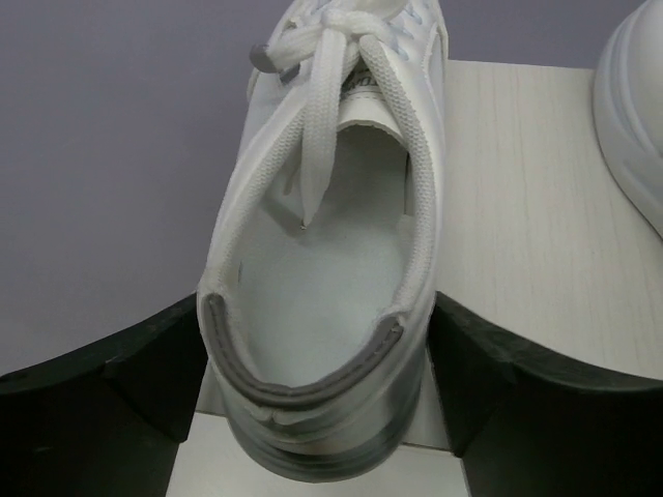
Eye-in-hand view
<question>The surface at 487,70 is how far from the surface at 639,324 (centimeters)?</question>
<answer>It's about 14.7 centimeters.</answer>
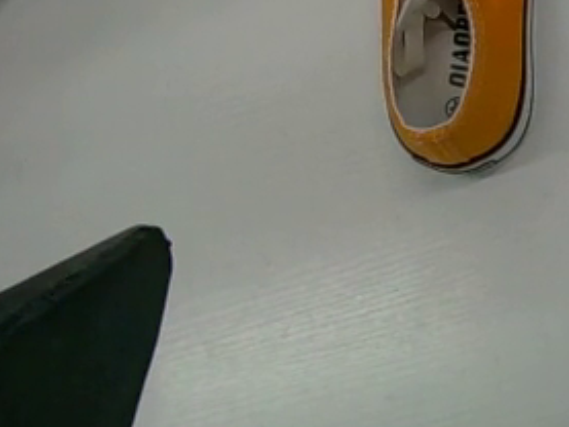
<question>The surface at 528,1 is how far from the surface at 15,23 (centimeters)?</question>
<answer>It's about 31.3 centimeters.</answer>
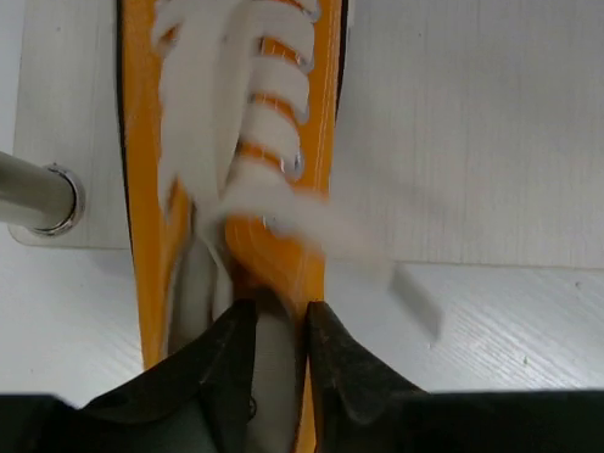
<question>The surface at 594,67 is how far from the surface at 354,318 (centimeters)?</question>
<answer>It's about 15.8 centimeters.</answer>
